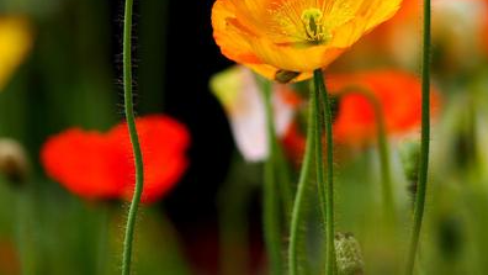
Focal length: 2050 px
<question>how far away is the flower center located at (309, 17) from the camera in this shot
[A] 29.1 inches
[B] 13.5 inches</question>
<answer>[A] 29.1 inches</answer>
